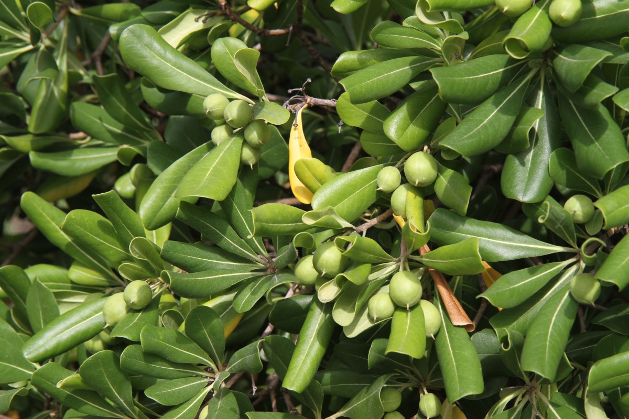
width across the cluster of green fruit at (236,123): 0.023 meters
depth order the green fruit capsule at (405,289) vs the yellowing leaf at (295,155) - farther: The yellowing leaf
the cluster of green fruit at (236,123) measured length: 0.036 meters
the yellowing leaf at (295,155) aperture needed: 0.011 meters
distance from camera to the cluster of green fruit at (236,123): 0.383 meters
